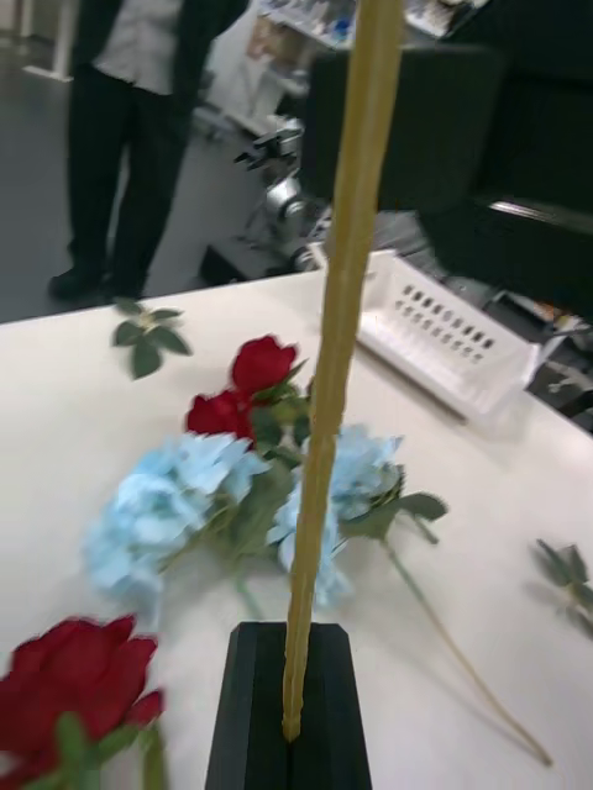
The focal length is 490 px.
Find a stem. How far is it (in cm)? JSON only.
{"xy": [392, 556], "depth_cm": 49.1}
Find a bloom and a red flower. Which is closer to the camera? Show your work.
Bloom: pixel (225, 412), depth ≈ 44.7 cm
Red flower: pixel (262, 363), depth ≈ 53.9 cm
Comparison: 44.7 < 53.9
Answer: bloom
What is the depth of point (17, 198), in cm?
240.8
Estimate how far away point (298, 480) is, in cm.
45.3
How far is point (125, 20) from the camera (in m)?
1.389
